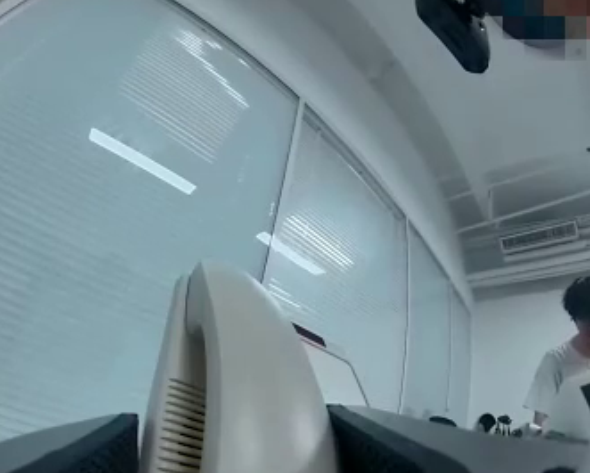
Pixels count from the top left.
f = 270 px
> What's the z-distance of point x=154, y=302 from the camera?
0.524 m
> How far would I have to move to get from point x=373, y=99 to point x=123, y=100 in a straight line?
1.922 m
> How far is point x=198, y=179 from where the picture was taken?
0.703 m
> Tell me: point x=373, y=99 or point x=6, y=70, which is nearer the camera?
point x=6, y=70
